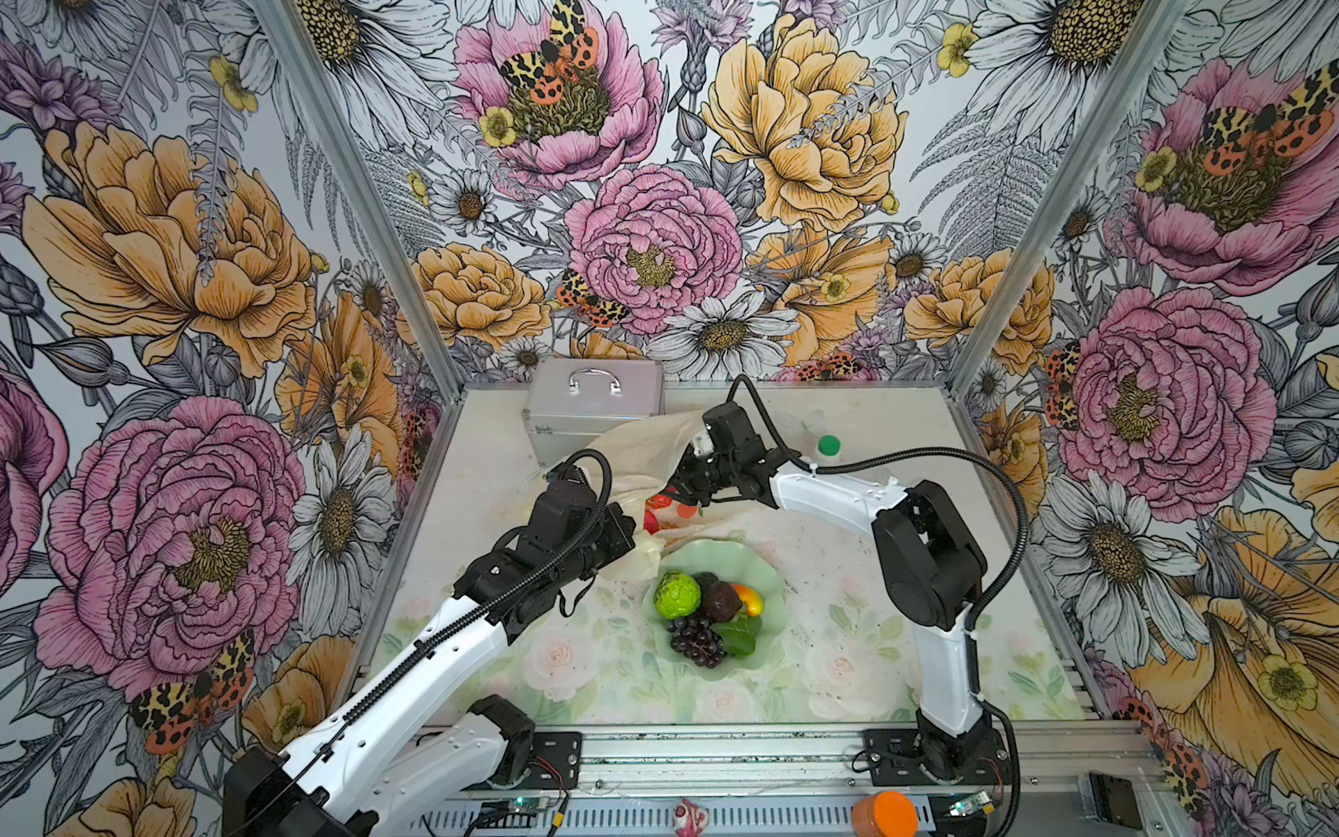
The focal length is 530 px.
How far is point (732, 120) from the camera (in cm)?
86.3
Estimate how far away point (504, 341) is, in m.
1.195
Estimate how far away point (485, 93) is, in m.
0.827
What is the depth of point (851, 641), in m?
0.868
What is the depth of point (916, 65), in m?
0.803
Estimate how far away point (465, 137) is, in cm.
87.6
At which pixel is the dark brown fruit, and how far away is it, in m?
(722, 602), 0.810 m
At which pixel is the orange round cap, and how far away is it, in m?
(888, 812), 0.627 m
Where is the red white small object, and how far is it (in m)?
(690, 819), 0.670 m
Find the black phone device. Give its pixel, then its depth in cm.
(1114, 800), 70.2 cm
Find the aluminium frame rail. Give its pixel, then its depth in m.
(1060, 779), 0.741 m
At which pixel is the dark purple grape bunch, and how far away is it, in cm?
(692, 636), 79.5 cm
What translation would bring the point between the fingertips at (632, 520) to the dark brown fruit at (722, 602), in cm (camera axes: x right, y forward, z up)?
13.6, 2.4, -12.9
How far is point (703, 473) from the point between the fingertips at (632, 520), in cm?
13.1
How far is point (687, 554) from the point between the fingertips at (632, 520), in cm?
16.7
